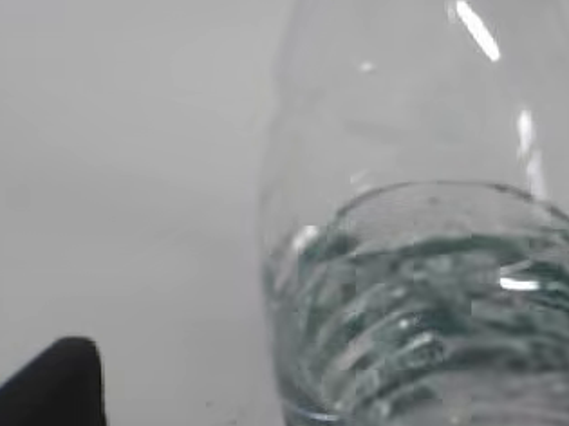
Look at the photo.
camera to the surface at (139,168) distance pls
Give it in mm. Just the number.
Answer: 338
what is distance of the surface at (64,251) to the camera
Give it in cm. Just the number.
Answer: 29
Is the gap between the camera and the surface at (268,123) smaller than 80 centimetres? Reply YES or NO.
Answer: YES
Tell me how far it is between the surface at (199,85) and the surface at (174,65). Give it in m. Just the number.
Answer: 0.03
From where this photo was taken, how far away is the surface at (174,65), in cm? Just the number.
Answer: 42
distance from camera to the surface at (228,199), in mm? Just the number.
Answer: 316
